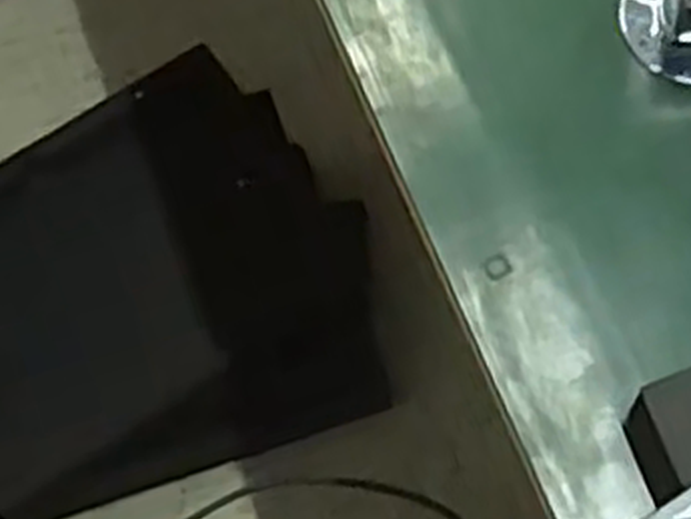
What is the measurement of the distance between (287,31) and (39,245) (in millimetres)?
593

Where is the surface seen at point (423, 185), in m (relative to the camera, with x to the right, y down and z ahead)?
(0.028, -0.027, 0.407)

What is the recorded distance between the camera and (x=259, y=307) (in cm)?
111.9

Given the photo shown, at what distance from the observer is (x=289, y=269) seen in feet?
3.686

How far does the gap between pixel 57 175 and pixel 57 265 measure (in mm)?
88

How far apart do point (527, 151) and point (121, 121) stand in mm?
745

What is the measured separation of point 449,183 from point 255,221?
0.725 m

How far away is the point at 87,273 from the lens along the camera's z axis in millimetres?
1100

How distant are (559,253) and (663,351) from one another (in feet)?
0.163

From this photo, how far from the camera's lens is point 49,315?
1.097 m

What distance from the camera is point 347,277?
3.687 ft

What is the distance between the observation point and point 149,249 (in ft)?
3.636

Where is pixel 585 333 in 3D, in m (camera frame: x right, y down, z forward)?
(0.083, 0.026, 0.388)

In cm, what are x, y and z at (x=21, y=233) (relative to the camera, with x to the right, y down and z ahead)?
(-31.5, -2.5, 109.4)

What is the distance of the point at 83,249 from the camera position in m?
1.100

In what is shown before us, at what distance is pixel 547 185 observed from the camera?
1.352ft

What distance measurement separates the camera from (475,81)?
42.8cm

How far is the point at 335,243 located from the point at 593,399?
0.754 m
